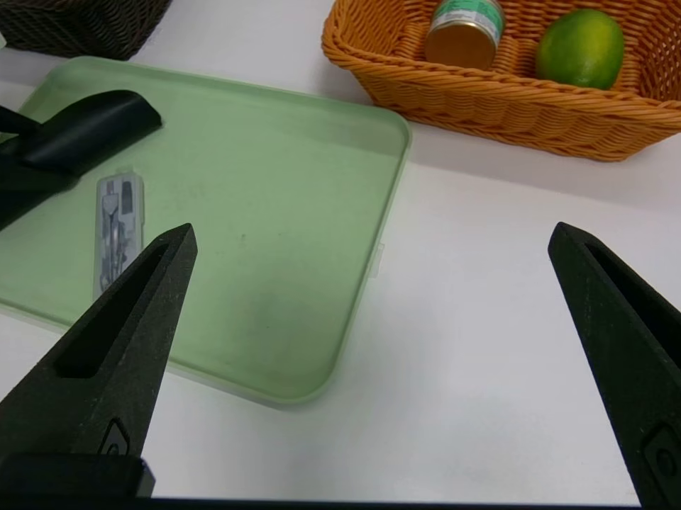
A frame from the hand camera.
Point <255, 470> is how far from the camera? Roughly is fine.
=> 29 cm
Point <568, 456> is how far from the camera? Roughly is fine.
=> 29 cm
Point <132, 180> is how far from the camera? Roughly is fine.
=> 40 cm
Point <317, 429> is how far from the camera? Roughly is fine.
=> 30 cm
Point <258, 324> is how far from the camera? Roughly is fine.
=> 34 cm
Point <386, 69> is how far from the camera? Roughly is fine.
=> 34 cm
